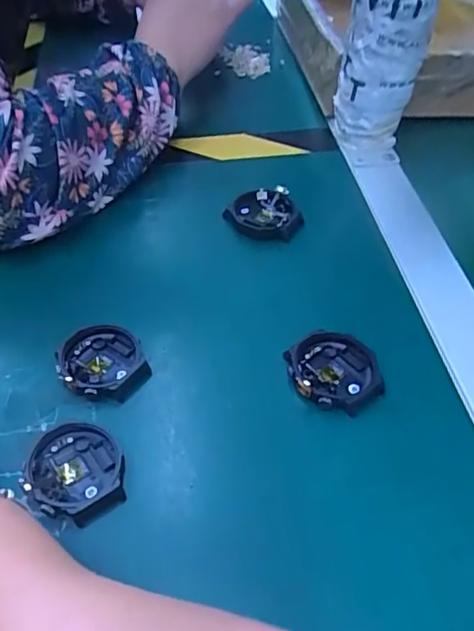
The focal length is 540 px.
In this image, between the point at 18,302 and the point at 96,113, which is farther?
the point at 96,113

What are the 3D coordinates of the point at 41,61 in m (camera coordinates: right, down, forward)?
(-0.231, -0.294, 0.633)

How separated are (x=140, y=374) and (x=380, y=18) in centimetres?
30.4

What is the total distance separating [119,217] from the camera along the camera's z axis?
0.427 metres

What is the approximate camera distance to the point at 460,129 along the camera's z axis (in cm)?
54.9

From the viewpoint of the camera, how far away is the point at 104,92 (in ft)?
1.368

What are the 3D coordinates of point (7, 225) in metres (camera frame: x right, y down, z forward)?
(-0.159, -0.061, 0.364)

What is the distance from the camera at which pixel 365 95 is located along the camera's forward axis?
0.450 m

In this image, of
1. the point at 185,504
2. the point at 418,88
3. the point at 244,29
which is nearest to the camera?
the point at 185,504

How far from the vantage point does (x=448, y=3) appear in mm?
571

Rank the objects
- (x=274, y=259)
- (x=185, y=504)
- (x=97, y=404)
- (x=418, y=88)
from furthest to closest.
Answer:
(x=418, y=88)
(x=274, y=259)
(x=97, y=404)
(x=185, y=504)

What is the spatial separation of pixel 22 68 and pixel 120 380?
48.8cm

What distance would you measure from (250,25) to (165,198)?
0.329 meters

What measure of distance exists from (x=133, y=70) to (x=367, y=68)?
18.6 centimetres

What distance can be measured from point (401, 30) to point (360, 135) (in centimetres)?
8.5

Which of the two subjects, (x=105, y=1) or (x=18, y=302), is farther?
(x=105, y=1)

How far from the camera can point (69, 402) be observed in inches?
11.96

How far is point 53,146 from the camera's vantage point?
37.3 centimetres

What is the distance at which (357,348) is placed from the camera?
0.332 meters

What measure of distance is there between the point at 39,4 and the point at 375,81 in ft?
1.663

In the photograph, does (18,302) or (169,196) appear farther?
(169,196)

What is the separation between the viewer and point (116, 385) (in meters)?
0.303

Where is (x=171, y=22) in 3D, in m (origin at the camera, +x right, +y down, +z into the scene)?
(-0.065, -0.278, 0.531)
